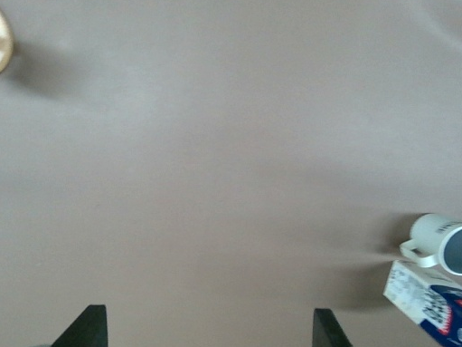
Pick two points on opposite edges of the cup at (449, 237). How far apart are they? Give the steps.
Actual size ≈ 7.8 cm
Opposite edges: (442, 266), (455, 219)
Apparent size = √((455 - 442)² + (266 - 219)²) = 49 px
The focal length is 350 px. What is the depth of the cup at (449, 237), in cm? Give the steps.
Depth = focal length × actual size / apparent size = 350 × 7.8 / 49 = 55.7 cm
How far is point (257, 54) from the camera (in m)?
0.572
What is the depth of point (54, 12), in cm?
55.0
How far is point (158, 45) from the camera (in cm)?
56.5
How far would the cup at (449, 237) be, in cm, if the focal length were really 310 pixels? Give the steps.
Depth = focal length × actual size / apparent size = 310 × 7.8 / 49 = 49.3 cm
